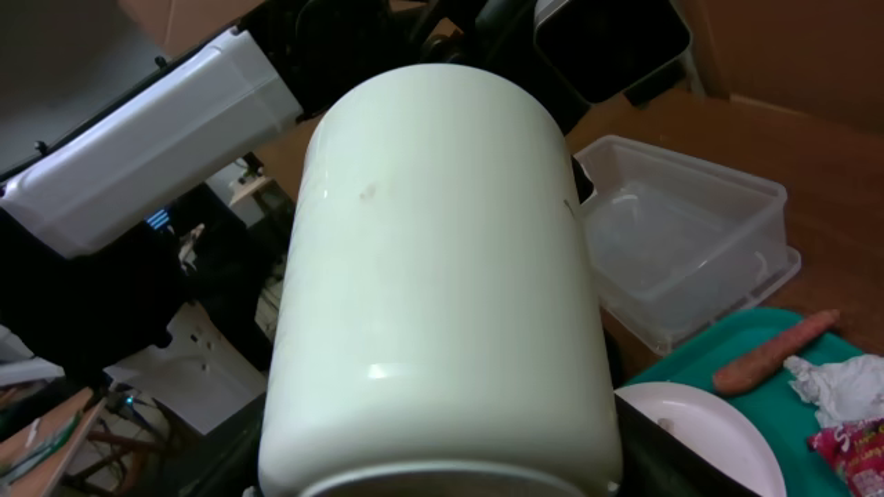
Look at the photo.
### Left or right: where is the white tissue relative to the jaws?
right

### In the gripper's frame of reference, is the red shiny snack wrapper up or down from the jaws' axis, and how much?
195 millimeters down

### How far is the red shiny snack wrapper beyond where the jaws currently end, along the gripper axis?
166 millimeters

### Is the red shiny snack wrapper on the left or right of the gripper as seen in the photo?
right

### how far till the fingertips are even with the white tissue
201 millimeters

